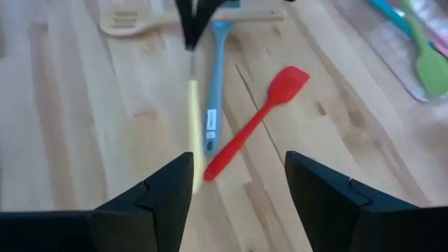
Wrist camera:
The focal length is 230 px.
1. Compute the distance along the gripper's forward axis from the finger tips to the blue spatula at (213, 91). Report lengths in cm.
21.7 cm
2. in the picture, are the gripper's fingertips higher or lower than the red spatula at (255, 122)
lower
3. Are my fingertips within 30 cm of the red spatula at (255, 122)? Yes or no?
yes
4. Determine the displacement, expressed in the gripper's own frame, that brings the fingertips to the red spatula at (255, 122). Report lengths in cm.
right: 3.4 cm; down: 5.1 cm; forward: 19.5 cm
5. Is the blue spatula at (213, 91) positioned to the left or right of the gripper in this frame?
left
